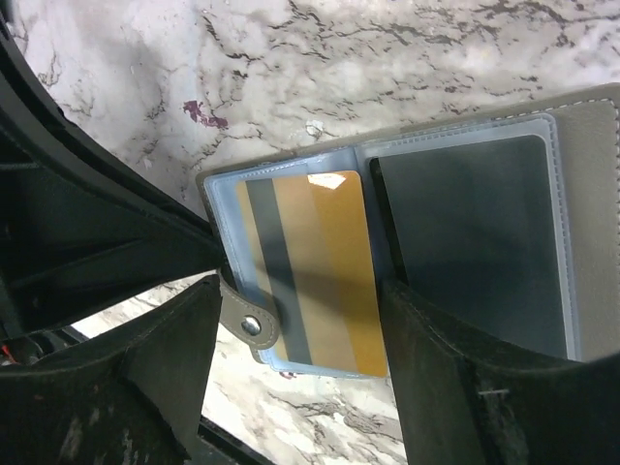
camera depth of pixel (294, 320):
6.4in.
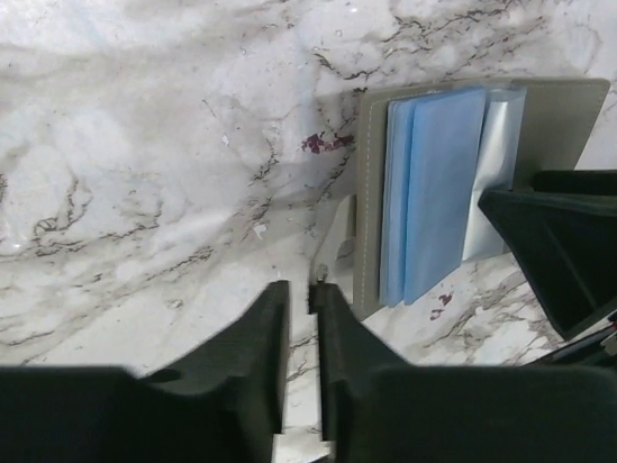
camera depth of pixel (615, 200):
6.7in.
